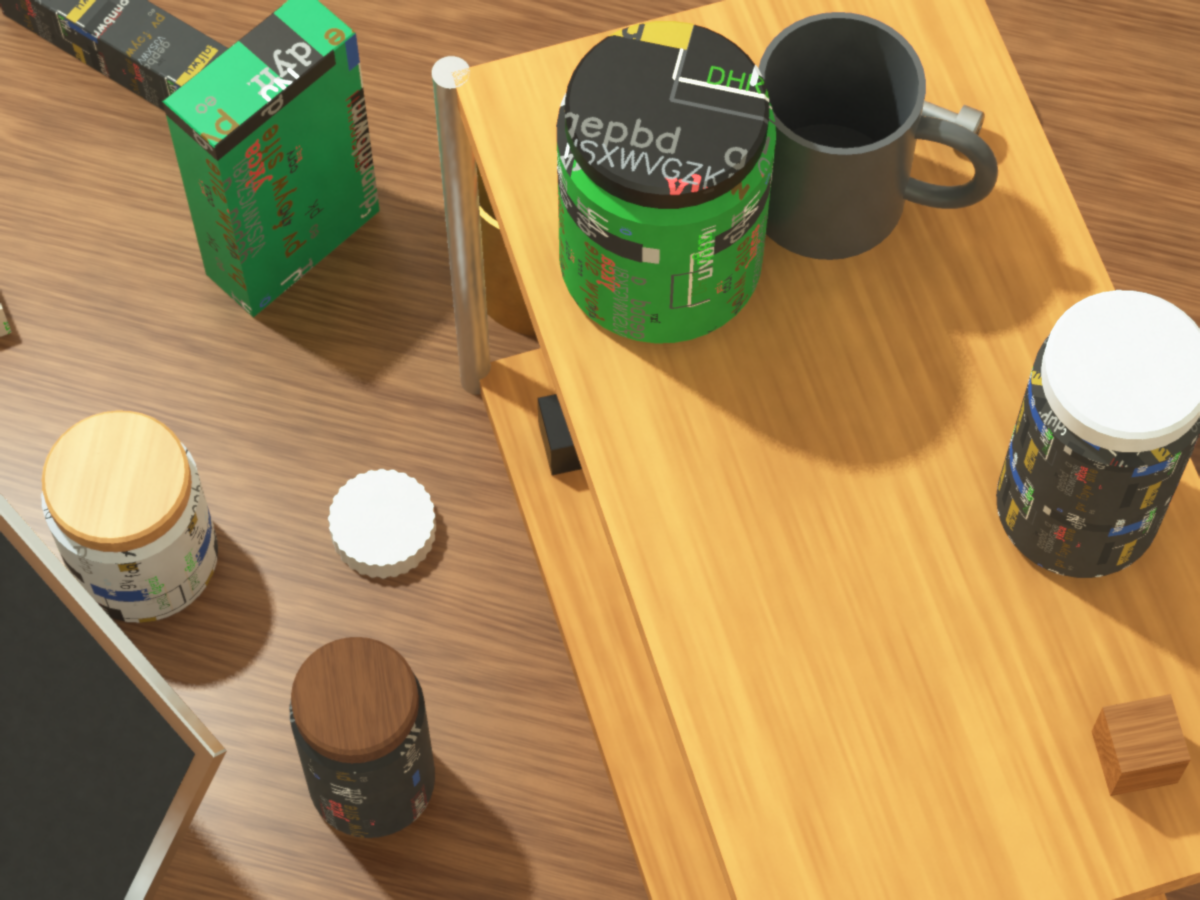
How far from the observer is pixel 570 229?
3.814 ft

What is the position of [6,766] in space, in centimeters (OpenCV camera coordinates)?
(-28.2, 15.0, 134.3)

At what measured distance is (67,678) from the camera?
1.291 m

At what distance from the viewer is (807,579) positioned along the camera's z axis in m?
1.163

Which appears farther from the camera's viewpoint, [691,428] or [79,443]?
[79,443]

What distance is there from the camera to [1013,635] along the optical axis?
115.2 centimetres

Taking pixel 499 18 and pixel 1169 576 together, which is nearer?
pixel 1169 576

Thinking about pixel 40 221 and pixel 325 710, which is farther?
pixel 40 221

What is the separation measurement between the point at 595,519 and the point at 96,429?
264 millimetres

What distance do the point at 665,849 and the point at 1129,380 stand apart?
451 millimetres

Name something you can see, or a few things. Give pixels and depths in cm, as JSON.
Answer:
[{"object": "mug", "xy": [853, 106], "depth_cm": 123.7}, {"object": "box", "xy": [275, 152], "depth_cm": 145.0}]

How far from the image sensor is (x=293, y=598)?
1.486 metres

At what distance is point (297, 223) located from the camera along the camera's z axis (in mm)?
1522

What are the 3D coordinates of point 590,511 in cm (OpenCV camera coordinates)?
(-0.5, 3.2, 149.0)

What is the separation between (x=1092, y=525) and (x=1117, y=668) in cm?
7.0

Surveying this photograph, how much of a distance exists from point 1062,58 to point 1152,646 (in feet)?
1.883

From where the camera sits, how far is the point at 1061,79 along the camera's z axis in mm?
1628

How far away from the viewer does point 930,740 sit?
1132mm
